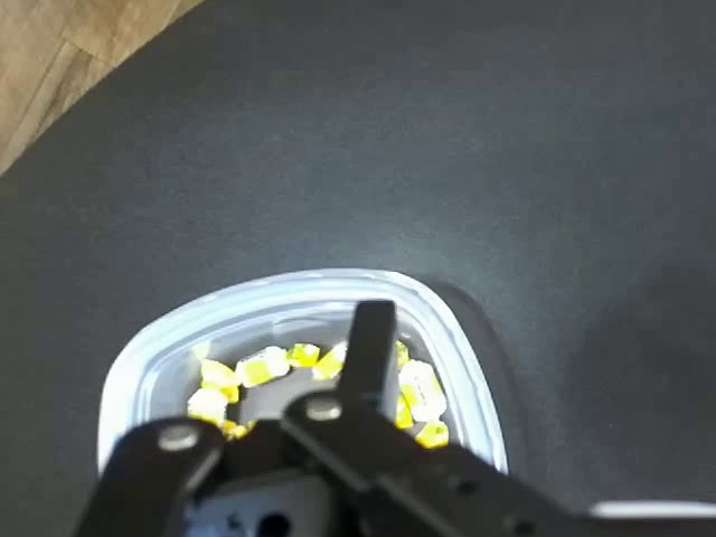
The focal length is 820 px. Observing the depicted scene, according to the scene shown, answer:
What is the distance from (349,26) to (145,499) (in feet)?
1.188

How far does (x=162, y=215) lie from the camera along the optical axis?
44.6 cm

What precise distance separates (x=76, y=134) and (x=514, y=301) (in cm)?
25.0

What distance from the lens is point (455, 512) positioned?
0.087m

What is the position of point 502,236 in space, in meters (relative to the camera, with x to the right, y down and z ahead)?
(0.072, -0.016, 0.399)

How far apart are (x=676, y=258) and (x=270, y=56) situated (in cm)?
23.2

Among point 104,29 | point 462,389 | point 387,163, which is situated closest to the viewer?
point 462,389

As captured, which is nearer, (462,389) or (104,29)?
(462,389)

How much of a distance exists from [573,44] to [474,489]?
0.347 m

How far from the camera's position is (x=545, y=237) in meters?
0.393

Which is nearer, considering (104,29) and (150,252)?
(150,252)

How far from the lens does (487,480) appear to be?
0.302 ft

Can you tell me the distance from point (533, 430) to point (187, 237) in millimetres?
203

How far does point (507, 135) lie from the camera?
402mm

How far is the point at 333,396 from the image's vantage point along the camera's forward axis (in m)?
0.121

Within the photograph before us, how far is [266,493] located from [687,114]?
1.083 feet

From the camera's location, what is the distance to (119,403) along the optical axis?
374 millimetres

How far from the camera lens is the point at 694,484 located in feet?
1.190

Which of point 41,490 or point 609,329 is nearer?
point 609,329

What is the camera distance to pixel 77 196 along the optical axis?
45.9cm

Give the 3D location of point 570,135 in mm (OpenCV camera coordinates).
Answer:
(104, -65, 393)

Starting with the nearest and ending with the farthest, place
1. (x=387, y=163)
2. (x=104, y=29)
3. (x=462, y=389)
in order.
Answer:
1. (x=462, y=389)
2. (x=387, y=163)
3. (x=104, y=29)

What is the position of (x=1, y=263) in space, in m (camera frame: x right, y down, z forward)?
(-0.186, -0.003, 0.466)
